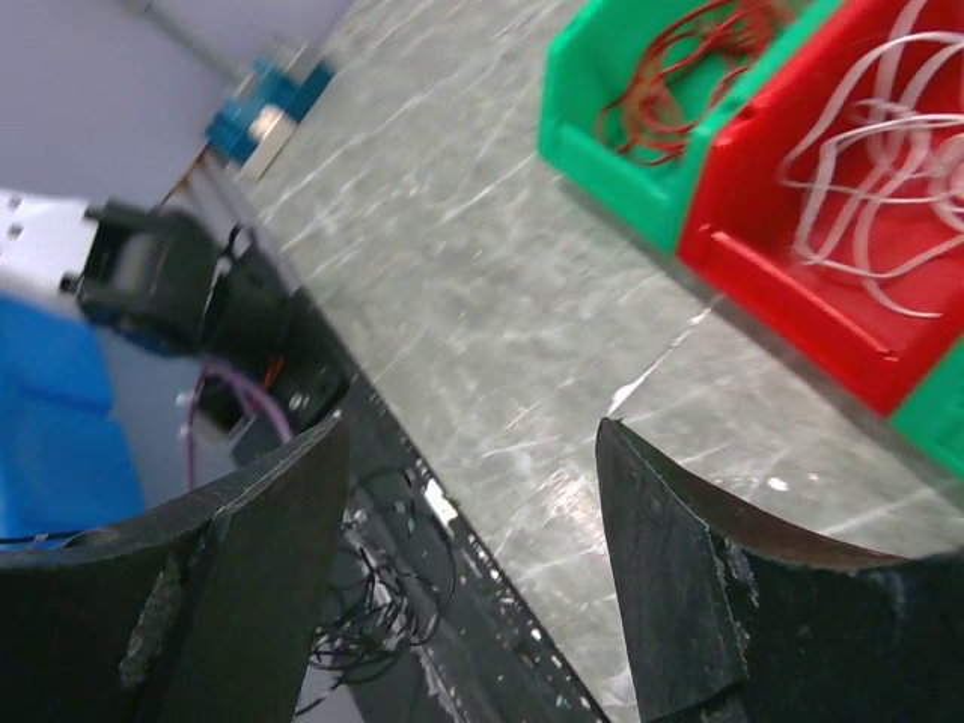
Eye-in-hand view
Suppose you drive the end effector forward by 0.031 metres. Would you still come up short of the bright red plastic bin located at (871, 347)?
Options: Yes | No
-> Yes
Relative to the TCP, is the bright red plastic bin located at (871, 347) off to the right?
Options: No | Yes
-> Yes
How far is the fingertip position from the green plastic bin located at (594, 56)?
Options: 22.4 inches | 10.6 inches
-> 10.6 inches
